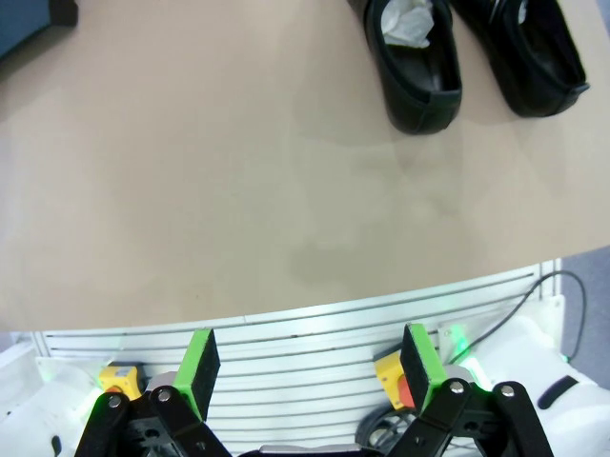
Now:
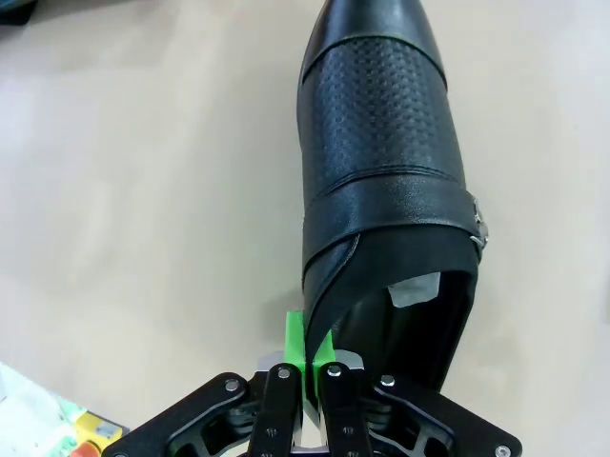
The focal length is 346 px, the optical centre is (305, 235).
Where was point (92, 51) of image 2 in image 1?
[36, 87]
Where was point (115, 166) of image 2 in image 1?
[67, 144]
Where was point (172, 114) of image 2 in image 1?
[90, 100]
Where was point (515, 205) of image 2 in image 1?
[305, 59]
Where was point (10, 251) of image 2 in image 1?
[17, 237]
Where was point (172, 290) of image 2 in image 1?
[116, 202]
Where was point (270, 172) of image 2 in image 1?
[148, 107]
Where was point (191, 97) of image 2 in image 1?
[97, 87]
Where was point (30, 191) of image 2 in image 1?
[21, 188]
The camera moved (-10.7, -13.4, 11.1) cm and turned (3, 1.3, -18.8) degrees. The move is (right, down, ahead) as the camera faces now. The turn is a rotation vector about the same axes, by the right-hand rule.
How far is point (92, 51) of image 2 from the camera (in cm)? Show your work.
In image 1: (36, 87)
Lens distortion: too large to triangulate
Estimated depth ~ 24.3 cm
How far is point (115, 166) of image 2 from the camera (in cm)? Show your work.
In image 1: (67, 144)
Lens distortion: too large to triangulate
Estimated depth ~ 24.9 cm
